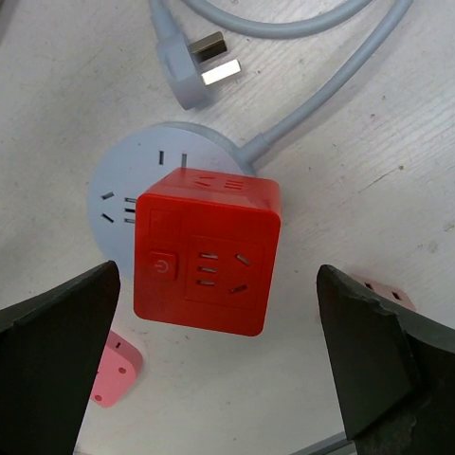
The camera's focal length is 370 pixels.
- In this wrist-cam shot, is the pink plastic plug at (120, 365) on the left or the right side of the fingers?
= left
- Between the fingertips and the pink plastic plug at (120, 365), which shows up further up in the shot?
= the fingertips
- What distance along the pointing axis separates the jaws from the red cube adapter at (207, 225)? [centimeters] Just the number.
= 1.4
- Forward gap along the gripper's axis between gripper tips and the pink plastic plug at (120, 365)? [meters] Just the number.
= 0.014
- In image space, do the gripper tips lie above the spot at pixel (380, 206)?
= no
